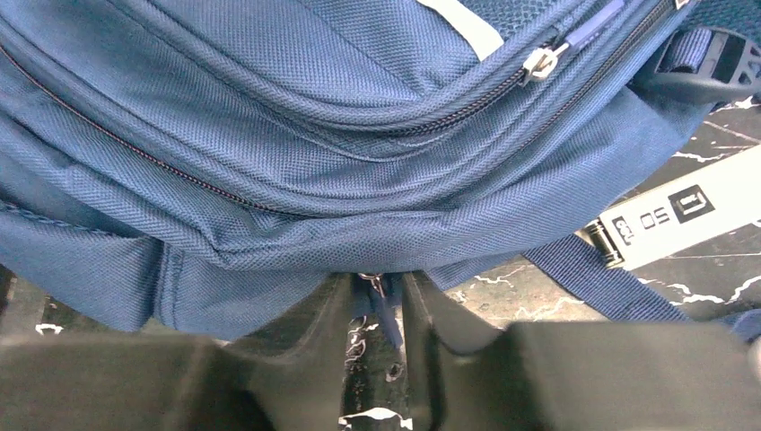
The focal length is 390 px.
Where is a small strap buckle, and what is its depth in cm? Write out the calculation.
Position in the image: (701, 69)
Edge pixels: (696, 28), (696, 103)
Apparent size = 103 - 28 = 75 px
Physical size ~ 2.8 cm
Distance from the camera = focal length * physical size / apparent size = 390 * 2.8 / 75 = 14.6 cm
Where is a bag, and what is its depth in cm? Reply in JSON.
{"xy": [258, 145], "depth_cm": 11.1}
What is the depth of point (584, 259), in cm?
18.6
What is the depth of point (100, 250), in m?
0.124
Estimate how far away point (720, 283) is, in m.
0.196
